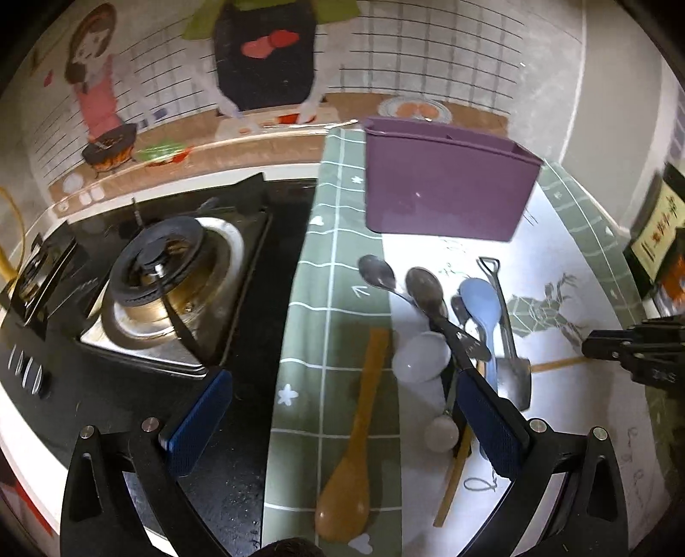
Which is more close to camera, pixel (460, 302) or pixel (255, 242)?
pixel (460, 302)
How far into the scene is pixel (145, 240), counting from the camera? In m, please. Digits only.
0.225
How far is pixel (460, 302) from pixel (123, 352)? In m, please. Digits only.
0.295
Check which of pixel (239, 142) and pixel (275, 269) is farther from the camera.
pixel (239, 142)
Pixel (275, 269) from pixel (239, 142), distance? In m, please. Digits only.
0.286
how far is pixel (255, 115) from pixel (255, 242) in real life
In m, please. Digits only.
0.255
